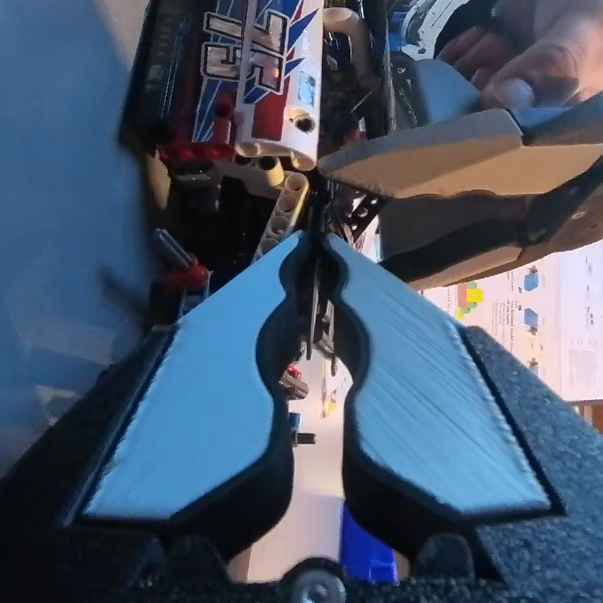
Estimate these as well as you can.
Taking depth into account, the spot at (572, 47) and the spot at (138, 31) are 15 cm apart.
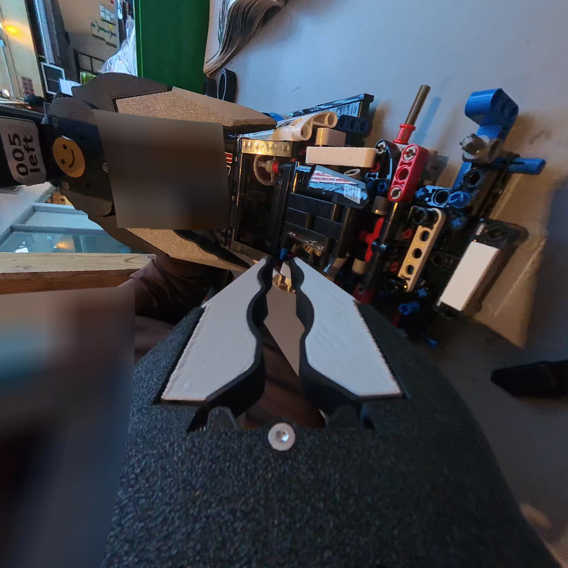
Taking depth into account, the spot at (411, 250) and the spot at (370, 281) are 2 cm apart.
